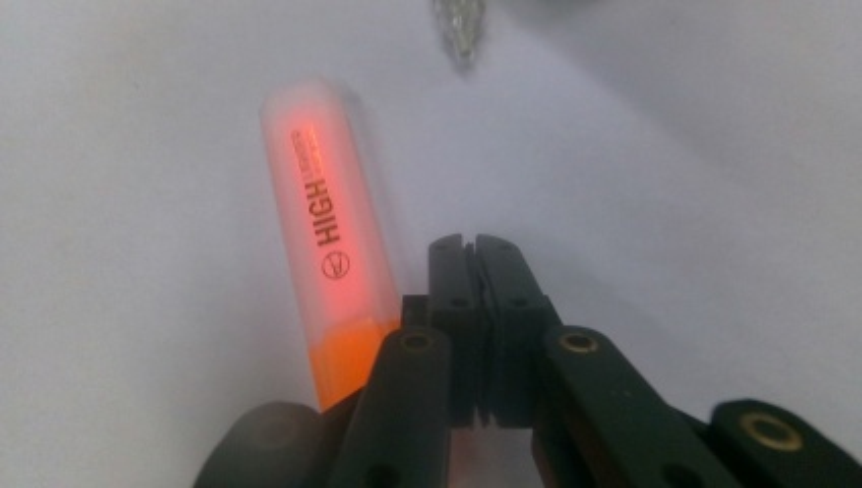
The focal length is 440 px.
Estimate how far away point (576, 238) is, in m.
0.121
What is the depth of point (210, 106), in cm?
15.1
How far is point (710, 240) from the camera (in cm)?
11.7
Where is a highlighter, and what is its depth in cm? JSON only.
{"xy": [334, 242], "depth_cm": 11.3}
